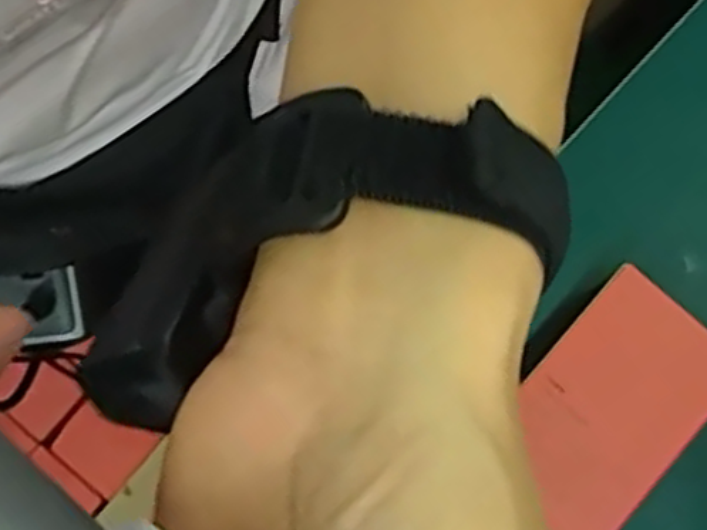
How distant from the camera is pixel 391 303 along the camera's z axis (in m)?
0.161

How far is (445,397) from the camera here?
0.496ft

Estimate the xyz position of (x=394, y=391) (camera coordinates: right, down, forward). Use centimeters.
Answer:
(0.7, 2.1, 15.3)

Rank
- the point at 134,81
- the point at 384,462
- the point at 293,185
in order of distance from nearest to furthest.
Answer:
the point at 384,462 < the point at 293,185 < the point at 134,81

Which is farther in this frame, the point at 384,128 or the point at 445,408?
the point at 384,128

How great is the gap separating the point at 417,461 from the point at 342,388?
0.018 metres

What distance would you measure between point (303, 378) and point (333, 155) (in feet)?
0.141

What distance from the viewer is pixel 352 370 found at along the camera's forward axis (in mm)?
157

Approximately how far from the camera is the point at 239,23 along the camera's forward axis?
0.373 metres

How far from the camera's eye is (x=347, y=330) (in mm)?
161

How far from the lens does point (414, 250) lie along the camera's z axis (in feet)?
0.540

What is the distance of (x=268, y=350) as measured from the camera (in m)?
0.166

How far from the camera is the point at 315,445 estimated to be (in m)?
0.156

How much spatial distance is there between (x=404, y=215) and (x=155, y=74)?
0.669ft

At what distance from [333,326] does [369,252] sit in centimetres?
1.5

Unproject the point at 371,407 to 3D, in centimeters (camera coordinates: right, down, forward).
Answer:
(0.3, 2.3, 15.3)

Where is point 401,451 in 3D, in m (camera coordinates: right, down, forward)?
(0.008, 0.030, 0.149)

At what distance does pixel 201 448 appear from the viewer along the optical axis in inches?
6.61

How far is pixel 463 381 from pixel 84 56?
20.9 cm

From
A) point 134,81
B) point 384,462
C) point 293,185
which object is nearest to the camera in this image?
point 384,462

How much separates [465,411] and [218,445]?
4.5 centimetres

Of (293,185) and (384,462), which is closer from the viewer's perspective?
(384,462)
